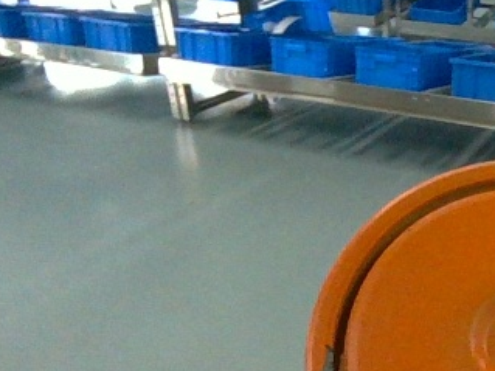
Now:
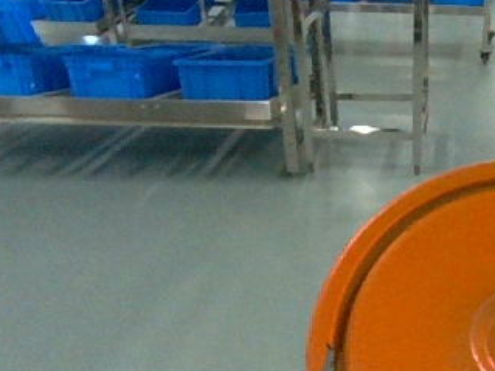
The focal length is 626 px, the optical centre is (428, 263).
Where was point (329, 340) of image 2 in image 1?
moved
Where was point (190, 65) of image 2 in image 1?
[464, 64]
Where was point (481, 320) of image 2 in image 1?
moved
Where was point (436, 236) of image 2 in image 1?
moved
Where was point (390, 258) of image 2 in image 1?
moved
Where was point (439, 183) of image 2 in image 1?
moved
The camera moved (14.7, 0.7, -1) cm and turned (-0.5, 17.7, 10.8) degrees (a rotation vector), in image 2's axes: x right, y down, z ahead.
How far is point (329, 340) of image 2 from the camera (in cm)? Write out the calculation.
Same point in image 1: it moved, so can't triangulate
Estimated depth ≈ 6.8 cm
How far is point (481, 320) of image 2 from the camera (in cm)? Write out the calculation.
Same point in image 1: it moved, so can't triangulate
Estimated depth ≈ 7.0 cm
